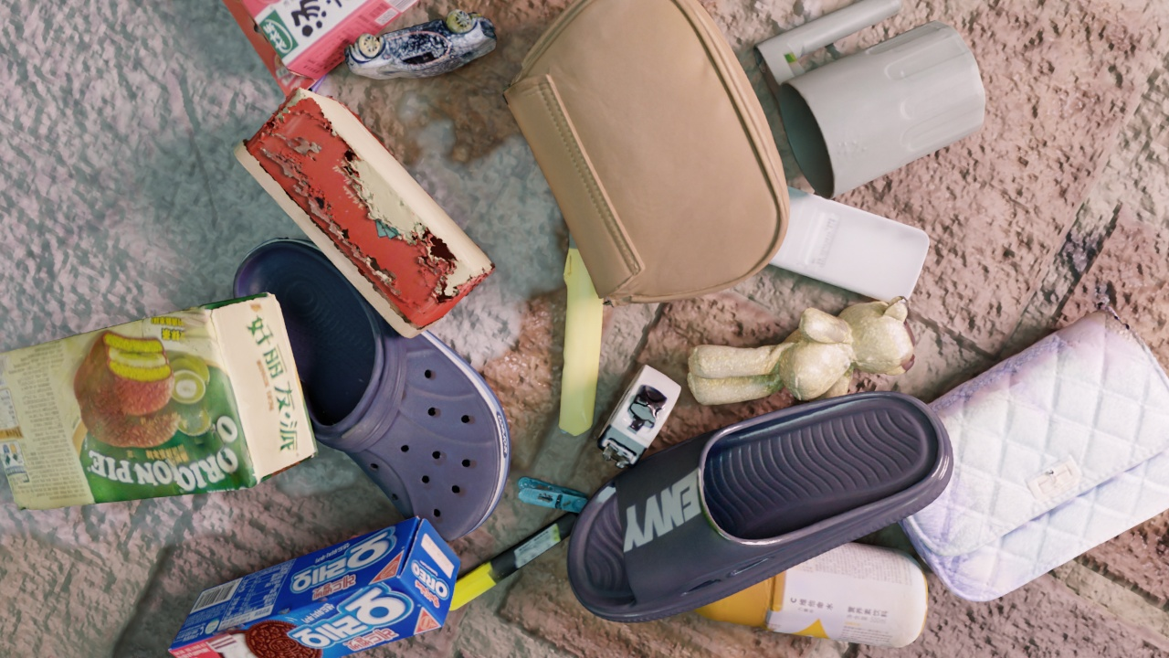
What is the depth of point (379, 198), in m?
0.525
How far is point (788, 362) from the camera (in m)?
0.551
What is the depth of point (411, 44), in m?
0.557
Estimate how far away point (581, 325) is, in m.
0.598
